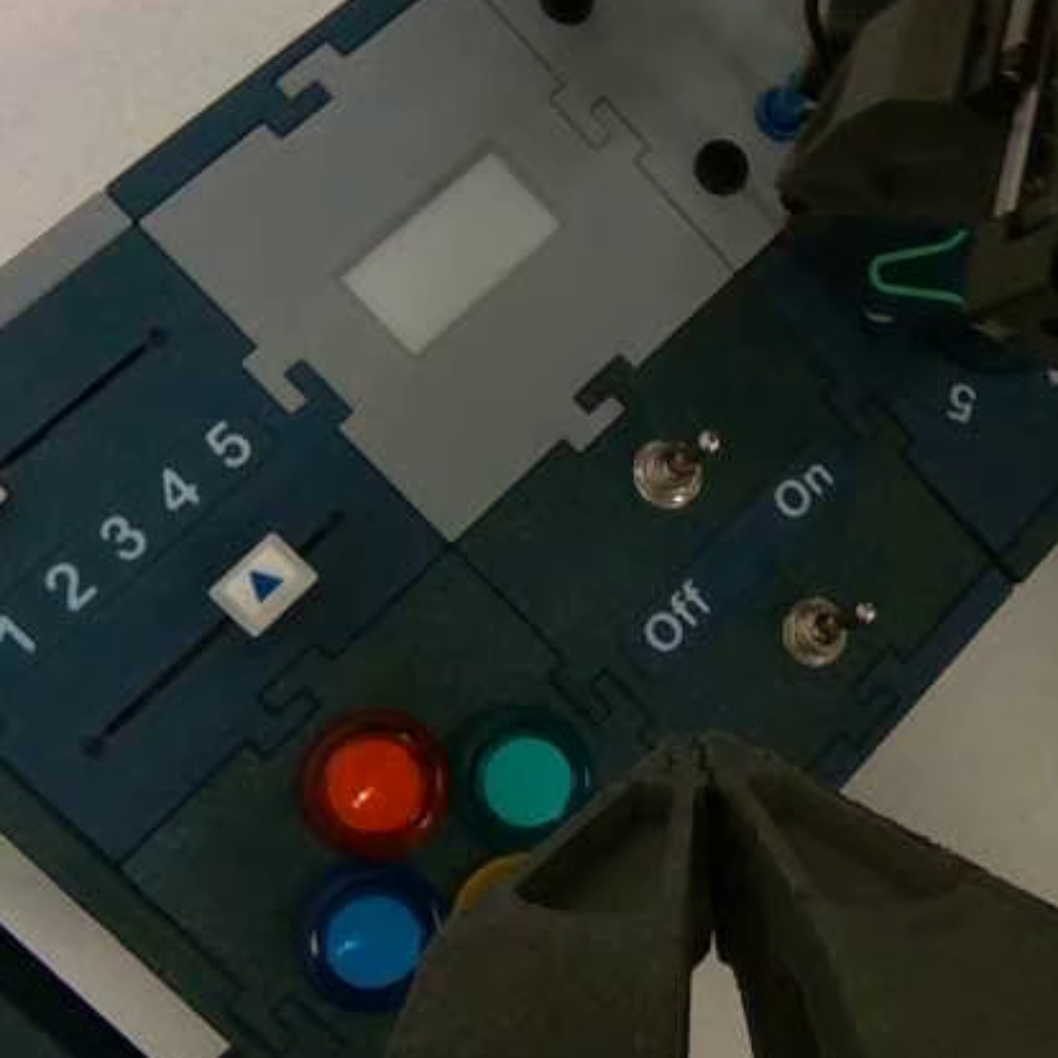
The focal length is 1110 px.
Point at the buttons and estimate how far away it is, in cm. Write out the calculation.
Location: (371, 780)
Endpoints: (300, 783), (448, 783)
Apparent span = 448 - 300 = 148 px
Physical span ≈ 3.2 cm
Distance = focal length · physical span / apparent span = 1110 · 3.2 / 148 = 24.0 cm
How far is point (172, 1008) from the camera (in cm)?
27.6
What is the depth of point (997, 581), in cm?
29.1
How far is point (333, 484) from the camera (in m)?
0.251
